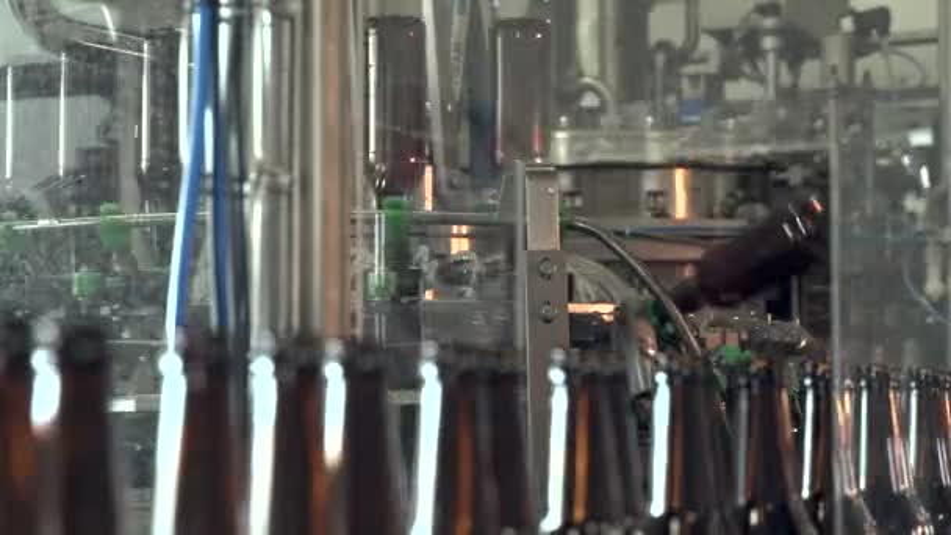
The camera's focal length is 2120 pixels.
Query: How far away from the viewer does the metal pipe at column 645, row 280 sit? Tell me briefly.
Result: Depth: 6.7 feet.
Query: How far away from the viewer does the bottle on conveyor at column 626, row 440 sit? Tell me briefly.
Result: Depth: 4.1 feet.
Query: How far away from the viewer does the metal post at column 541, row 302 sit? Tell me briefly.
Result: Depth: 5.8 feet.
Query: gripper aperture needed for the metal post at column 541, row 302? Tell me briefly.
Result: I'd estimate 0.1 feet.
Query: Could a parallel gripper set to 0.073 feet close around the metal pipe at column 645, row 280? Write 1 for yes and 0 for no.
Result: 1
